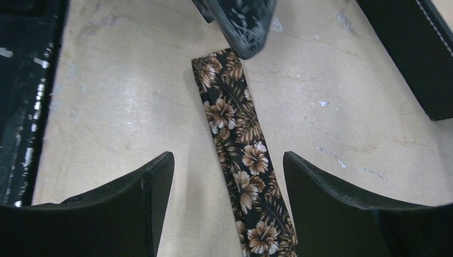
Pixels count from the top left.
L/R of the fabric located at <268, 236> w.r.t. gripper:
Right.
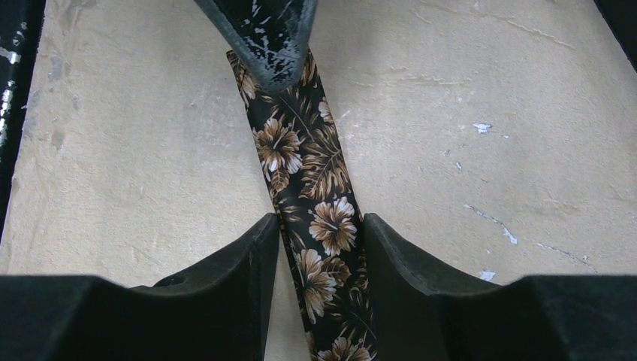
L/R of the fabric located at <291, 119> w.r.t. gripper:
Left.
